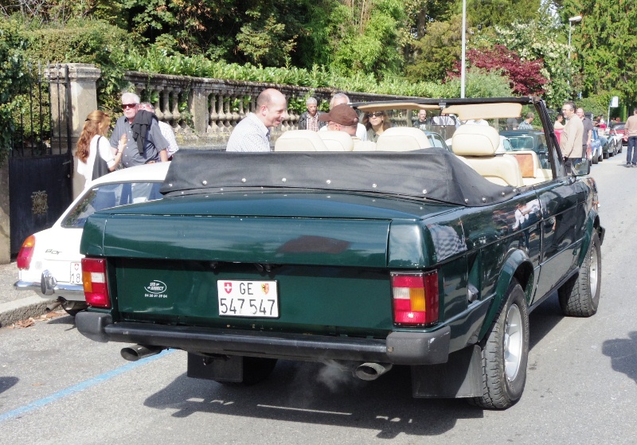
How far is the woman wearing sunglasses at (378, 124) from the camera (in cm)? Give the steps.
Endpoints: (375, 111), (374, 142)
Real size ≈ 30.1 cm
Size in pixels = √((375 - 374)² + (142 - 111)²) = 31 px
Focal length ≈ 850 px
Distance from the camera = focal length × real size / size in pixels = 850 × 30.1 / 31 = 825.3 cm
